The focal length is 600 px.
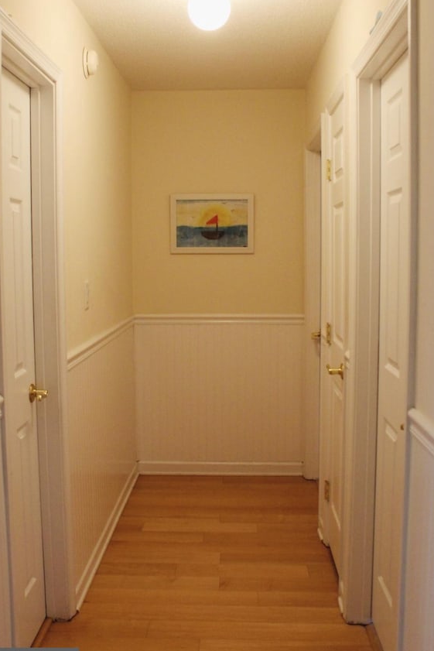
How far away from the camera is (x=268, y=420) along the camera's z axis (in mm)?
4073

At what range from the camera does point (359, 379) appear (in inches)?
90.3

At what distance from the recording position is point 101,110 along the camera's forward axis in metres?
3.04

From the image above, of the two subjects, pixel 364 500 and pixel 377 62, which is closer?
pixel 377 62

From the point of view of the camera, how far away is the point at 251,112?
3.90m

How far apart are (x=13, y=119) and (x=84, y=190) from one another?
0.66 m

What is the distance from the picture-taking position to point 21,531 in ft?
7.06

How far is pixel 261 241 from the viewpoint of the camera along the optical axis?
3970 millimetres

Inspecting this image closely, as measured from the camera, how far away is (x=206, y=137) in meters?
3.92

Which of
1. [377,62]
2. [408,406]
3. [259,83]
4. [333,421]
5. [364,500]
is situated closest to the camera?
[408,406]

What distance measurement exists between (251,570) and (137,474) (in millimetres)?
1427

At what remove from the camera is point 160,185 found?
395 centimetres

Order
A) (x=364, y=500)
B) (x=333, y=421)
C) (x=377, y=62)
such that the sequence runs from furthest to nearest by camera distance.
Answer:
(x=333, y=421) → (x=364, y=500) → (x=377, y=62)

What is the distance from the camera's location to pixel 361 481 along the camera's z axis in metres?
2.36

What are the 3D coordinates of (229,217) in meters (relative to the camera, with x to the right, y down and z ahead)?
(0.08, -0.71, 3.95)

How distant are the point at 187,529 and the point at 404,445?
184 cm

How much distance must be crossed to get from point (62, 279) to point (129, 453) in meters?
1.82

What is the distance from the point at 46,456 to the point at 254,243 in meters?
2.12

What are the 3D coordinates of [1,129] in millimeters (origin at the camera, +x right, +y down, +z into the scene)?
(-673, -612, 1865)

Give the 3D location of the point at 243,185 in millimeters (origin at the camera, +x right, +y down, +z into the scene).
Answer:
(172, -916, 3935)

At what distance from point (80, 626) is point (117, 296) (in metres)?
1.74

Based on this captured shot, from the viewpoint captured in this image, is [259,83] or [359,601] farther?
[259,83]

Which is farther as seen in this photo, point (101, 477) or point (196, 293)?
point (196, 293)
